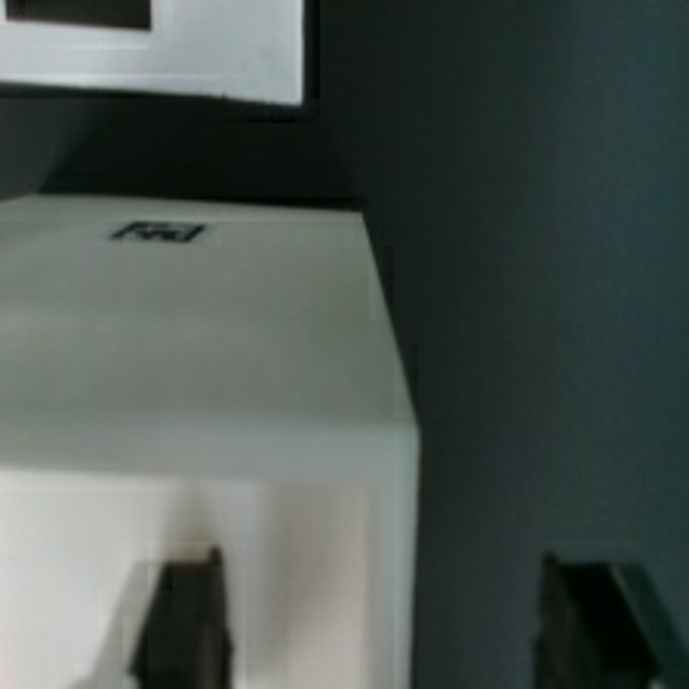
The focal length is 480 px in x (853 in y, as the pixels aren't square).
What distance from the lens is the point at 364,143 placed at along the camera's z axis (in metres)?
0.168

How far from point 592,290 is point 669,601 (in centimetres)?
8.4

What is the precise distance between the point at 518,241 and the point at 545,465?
5.2 cm

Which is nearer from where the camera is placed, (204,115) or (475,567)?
(204,115)

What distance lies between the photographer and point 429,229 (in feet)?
0.568

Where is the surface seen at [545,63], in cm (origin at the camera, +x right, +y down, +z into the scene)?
(6.7, -5.3, 16.7)

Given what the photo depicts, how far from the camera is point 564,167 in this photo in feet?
0.564

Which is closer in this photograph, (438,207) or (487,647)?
(438,207)

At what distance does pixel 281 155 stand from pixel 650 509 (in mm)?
162

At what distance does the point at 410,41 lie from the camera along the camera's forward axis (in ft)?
0.538

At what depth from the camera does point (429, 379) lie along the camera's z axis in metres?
0.181

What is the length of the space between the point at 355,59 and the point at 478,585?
0.123m

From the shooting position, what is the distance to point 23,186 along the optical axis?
166 millimetres

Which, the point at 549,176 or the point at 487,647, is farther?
the point at 487,647

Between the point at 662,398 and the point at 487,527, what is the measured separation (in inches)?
2.81

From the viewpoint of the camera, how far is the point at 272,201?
17.0cm

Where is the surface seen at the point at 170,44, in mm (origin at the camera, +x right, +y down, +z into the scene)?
(-57, -53, 156)

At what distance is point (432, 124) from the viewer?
0.168 metres

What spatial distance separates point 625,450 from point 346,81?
0.133 metres

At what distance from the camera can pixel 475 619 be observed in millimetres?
197

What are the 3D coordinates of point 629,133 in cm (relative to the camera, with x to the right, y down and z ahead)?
(9.8, -4.1, 17.1)
